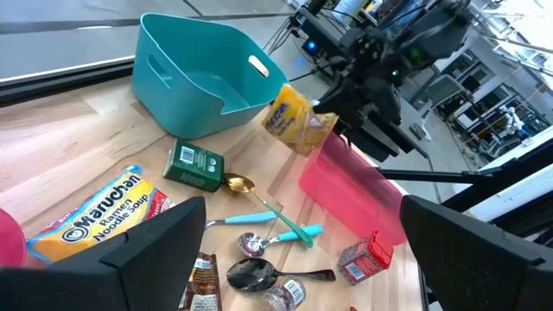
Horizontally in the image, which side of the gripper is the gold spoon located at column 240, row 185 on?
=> Left.
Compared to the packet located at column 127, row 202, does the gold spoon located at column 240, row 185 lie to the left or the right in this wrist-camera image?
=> Right.
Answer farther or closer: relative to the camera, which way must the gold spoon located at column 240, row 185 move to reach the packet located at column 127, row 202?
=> Closer.
